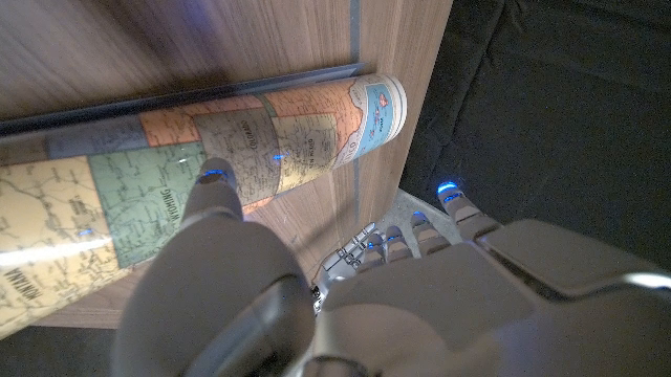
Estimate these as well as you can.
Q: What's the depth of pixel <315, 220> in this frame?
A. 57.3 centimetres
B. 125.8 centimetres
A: A
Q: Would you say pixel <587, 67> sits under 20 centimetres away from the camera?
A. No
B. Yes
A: A
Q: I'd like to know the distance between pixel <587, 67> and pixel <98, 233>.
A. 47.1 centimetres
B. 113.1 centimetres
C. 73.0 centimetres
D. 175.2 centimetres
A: C
